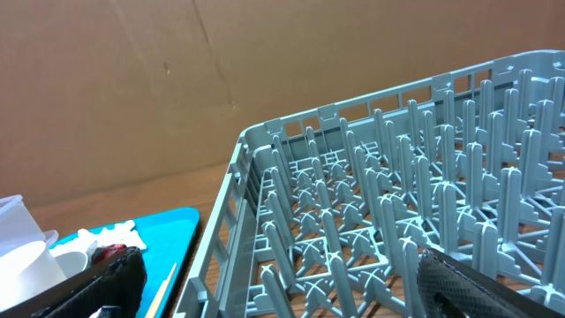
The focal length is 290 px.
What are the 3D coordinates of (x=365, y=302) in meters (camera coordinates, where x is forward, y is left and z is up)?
(0.254, -0.077, -0.129)

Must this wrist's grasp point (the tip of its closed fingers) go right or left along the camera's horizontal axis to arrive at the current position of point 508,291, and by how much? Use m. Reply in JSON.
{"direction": "right", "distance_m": 0.052}

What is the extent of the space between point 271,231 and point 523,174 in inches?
10.62

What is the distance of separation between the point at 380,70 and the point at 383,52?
32 millimetres

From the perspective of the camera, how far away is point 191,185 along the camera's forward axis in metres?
0.610

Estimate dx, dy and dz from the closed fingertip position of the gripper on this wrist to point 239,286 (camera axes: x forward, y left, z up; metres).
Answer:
(0.182, 0.039, -0.090)

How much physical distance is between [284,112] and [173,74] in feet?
0.782

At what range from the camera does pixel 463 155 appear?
1.221 feet

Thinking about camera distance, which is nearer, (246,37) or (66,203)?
(246,37)

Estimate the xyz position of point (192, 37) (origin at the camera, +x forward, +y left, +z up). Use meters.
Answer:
(0.543, 0.166, 0.229)

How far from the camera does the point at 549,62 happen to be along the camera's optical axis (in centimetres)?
41.7

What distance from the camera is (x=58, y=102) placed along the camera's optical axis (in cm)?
62.7

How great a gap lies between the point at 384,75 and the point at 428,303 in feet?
1.741

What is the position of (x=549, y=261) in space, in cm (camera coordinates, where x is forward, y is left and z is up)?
(20.9, -19.8, -7.6)

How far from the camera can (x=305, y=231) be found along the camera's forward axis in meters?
0.348

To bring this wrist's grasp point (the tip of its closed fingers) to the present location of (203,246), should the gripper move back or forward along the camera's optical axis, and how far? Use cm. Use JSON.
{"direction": "forward", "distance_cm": 14.6}

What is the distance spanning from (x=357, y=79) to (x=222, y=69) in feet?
0.874

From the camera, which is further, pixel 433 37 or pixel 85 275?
pixel 433 37

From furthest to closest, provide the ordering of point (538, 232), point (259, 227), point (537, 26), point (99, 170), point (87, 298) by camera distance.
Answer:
1. point (99, 170)
2. point (537, 26)
3. point (259, 227)
4. point (538, 232)
5. point (87, 298)

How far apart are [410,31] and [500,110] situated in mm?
202

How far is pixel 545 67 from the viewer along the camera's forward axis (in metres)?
0.425

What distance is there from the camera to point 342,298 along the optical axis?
0.710 feet

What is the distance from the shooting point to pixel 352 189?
0.422 metres

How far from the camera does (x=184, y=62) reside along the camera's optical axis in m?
0.565

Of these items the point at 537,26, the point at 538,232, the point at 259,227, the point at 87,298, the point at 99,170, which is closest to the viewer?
the point at 87,298

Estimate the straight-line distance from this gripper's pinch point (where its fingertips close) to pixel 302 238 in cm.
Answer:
26.0

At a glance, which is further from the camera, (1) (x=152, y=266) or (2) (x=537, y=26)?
(2) (x=537, y=26)
